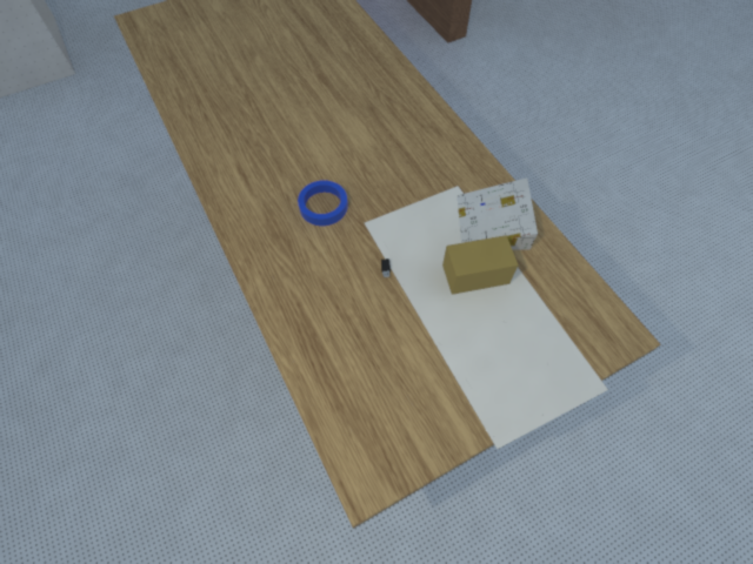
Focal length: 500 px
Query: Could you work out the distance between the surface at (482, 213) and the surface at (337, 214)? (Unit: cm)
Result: 29.4
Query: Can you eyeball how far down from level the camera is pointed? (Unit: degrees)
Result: 60
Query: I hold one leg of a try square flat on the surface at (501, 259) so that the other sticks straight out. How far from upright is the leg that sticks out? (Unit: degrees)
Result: 0
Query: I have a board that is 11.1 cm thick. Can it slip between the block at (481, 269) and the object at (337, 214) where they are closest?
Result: Yes.
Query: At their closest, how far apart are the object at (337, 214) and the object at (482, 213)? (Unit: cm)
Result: 22.9
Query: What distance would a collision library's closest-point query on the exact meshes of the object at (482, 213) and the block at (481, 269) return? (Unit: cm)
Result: 1.2
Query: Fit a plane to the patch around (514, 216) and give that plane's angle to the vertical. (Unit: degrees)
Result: 67
